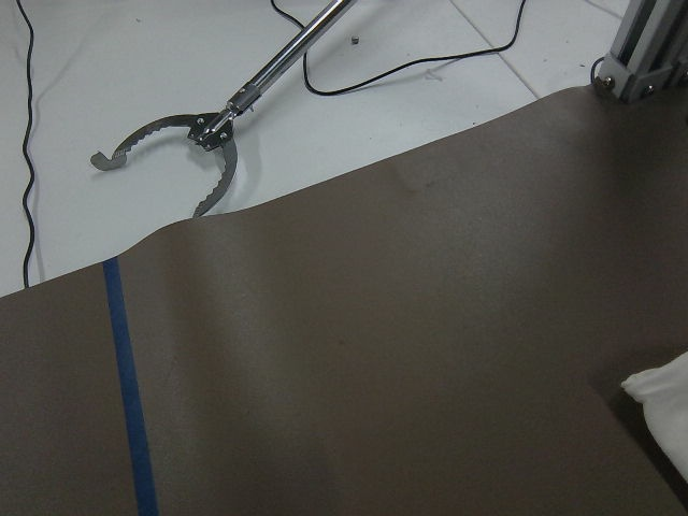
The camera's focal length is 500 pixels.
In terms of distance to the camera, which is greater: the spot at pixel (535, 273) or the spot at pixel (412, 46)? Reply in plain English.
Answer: It would be the spot at pixel (412, 46).
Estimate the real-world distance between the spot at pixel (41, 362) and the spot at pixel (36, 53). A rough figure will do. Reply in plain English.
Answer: I'd say 52 cm.
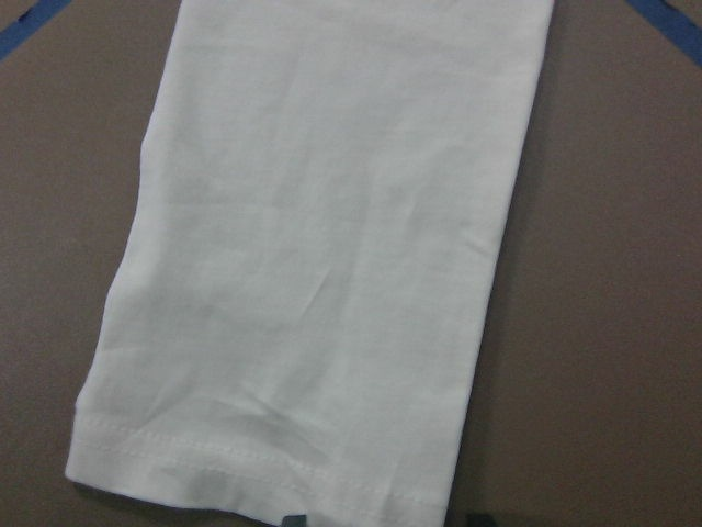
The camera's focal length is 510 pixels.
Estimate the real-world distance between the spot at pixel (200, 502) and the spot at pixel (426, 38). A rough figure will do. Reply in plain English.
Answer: I'd say 16 cm.
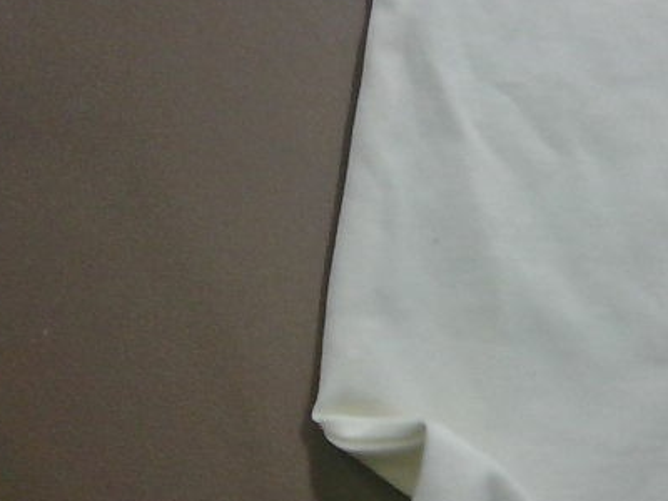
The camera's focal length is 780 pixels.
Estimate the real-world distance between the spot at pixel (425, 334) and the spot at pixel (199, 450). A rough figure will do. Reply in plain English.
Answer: I'd say 6 cm.
